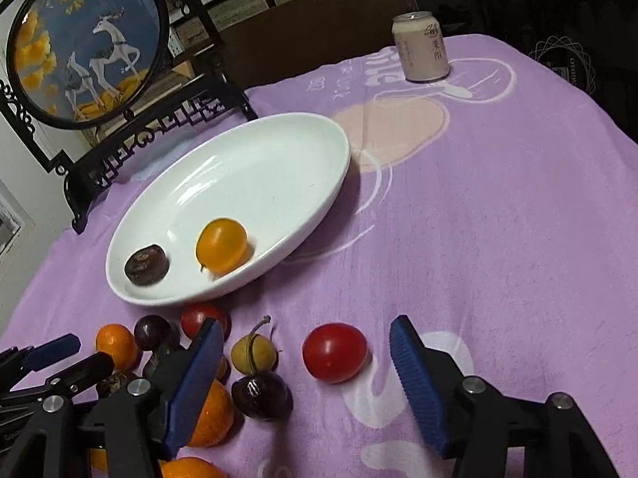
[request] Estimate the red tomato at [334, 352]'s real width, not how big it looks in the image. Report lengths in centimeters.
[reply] 3.2 centimeters.
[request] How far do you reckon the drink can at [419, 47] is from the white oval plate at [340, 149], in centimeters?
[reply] 21.0 centimeters.
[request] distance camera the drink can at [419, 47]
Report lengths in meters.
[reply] 0.332 meters.
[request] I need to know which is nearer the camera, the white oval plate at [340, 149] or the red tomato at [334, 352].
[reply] The red tomato.
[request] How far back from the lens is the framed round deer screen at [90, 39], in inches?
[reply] 14.1 inches.
